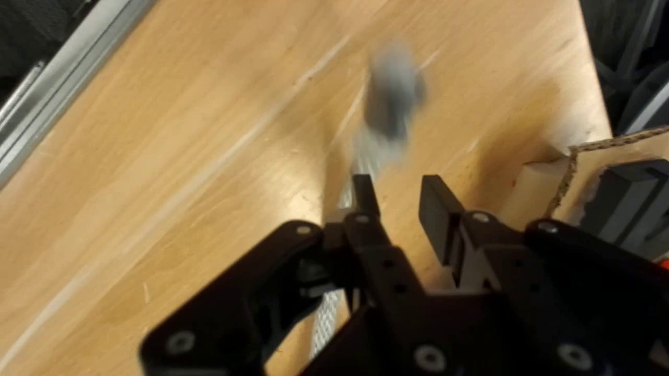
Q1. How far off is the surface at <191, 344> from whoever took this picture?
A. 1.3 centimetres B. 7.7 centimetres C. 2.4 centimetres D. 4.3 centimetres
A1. B

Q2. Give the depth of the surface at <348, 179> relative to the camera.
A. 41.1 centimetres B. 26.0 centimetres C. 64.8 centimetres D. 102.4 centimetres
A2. B

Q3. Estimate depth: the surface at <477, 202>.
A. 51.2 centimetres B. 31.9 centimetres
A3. B

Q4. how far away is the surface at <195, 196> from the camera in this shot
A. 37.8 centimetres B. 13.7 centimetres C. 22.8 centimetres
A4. C

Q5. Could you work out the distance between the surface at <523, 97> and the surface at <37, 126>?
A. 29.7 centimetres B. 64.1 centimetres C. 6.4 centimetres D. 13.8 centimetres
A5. A

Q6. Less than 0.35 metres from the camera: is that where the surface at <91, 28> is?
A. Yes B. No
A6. A

